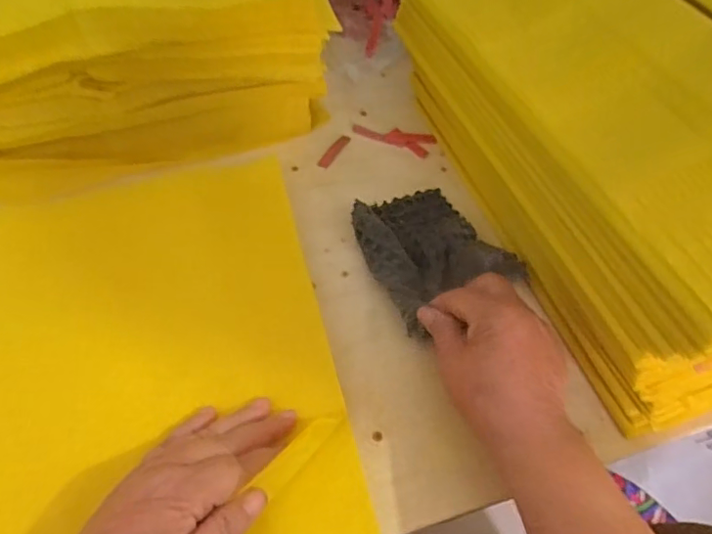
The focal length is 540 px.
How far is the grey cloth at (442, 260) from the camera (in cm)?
43.2
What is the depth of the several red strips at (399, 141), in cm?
52.5
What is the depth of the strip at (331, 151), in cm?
51.3
